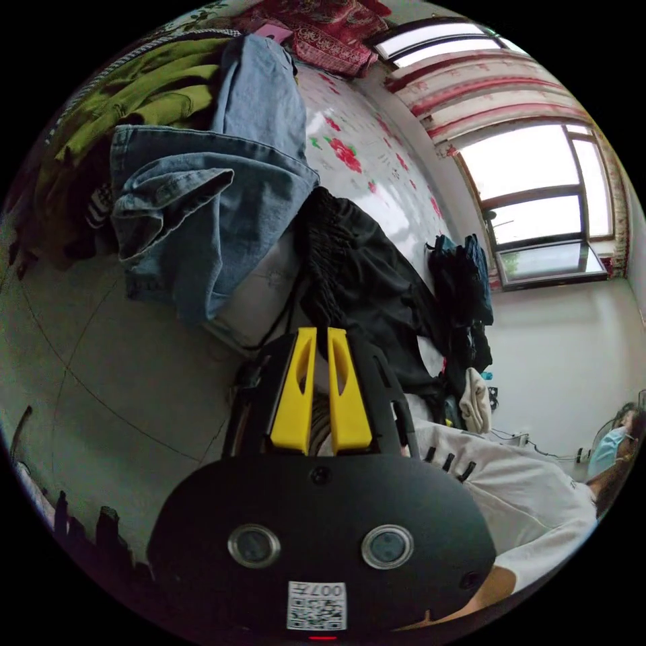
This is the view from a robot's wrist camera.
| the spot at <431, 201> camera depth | 126.4 centimeters |
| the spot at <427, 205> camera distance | 111.7 centimeters |
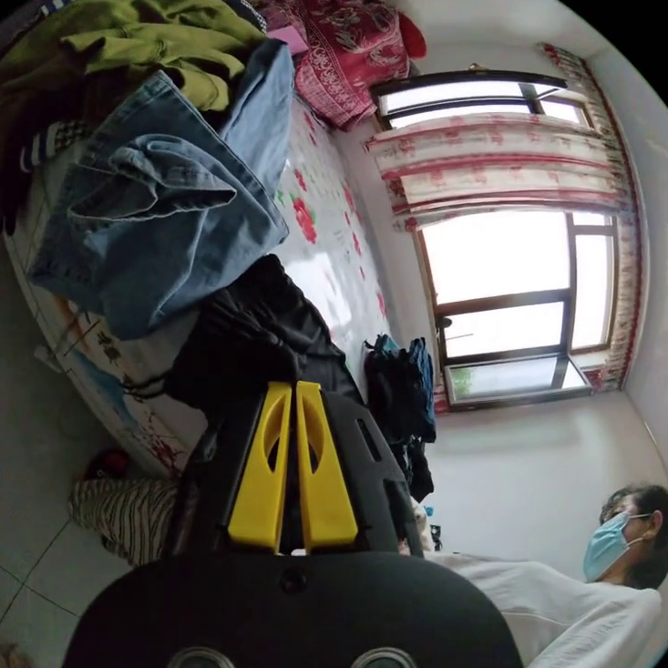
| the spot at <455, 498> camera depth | 178.2 centimeters |
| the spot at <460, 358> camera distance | 278.7 centimeters |
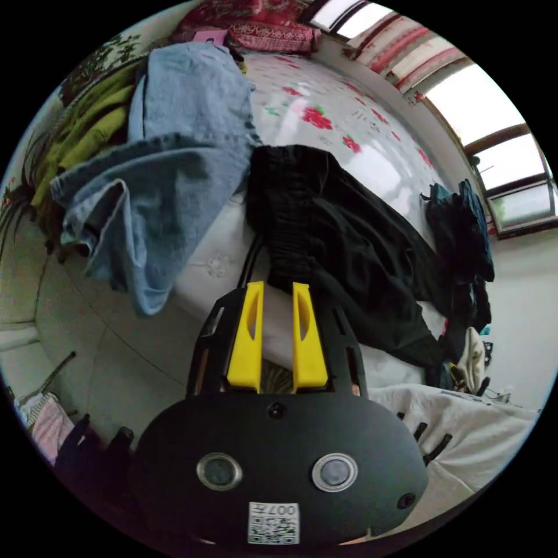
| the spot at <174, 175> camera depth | 15.3 centimeters |
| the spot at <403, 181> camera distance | 49.8 centimeters |
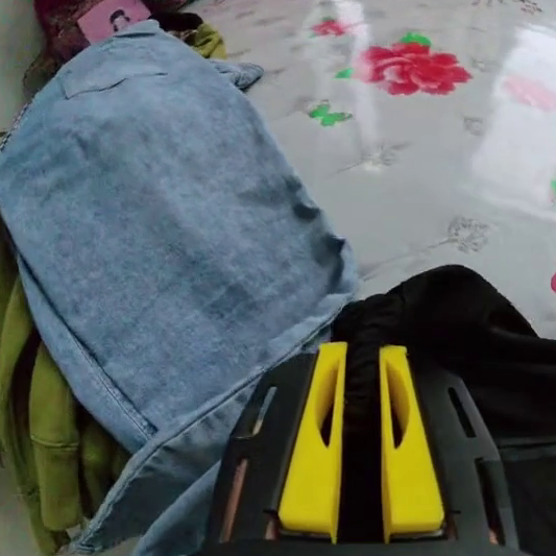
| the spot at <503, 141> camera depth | 25.7 centimeters |
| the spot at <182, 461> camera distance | 16.7 centimeters |
